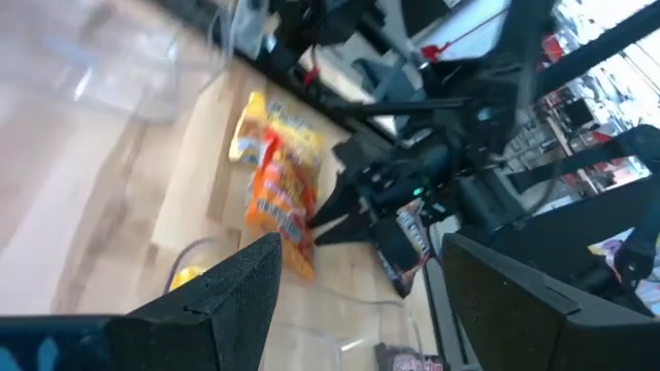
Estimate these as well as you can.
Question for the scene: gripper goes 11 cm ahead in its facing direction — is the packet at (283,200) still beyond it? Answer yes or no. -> Yes
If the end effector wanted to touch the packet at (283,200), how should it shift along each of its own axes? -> Left by 6.7 cm / down by 8.5 cm / forward by 25.3 cm
